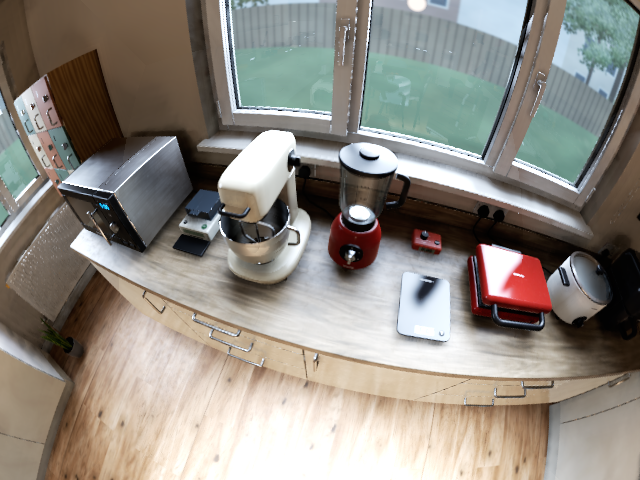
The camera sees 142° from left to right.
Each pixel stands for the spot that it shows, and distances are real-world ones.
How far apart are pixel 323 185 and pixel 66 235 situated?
2.096 metres

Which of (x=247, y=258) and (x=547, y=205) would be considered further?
(x=547, y=205)

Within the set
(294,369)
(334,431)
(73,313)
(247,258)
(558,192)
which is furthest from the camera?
(73,313)

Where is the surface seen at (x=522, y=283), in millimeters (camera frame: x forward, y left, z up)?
(645, -652, -140)

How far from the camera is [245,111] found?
3.050 feet

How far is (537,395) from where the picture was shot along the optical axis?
0.842 m

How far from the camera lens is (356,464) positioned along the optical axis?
1049 millimetres

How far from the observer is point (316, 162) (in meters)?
0.882

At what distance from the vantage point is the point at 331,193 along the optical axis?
102.7 cm

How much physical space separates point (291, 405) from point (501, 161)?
1601mm

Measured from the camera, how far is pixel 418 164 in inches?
34.36

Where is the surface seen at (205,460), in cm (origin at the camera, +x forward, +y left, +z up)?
(100.3, 66.3, -127.7)

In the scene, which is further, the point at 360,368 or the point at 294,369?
the point at 294,369

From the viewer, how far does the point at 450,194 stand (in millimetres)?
886

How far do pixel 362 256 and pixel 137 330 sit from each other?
1768 millimetres

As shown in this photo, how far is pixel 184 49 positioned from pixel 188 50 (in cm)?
2.0

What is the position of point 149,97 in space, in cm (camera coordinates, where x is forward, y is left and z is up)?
(85.7, 76.5, 63.9)

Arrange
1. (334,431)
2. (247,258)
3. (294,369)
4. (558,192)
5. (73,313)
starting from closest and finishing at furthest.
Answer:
(247,258) < (558,192) < (294,369) < (334,431) < (73,313)

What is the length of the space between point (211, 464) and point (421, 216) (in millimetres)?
1729

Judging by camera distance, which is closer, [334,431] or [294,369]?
[294,369]

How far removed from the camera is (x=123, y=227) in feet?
2.336

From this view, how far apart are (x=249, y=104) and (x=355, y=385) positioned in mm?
2879

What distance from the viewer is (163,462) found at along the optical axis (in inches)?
36.86
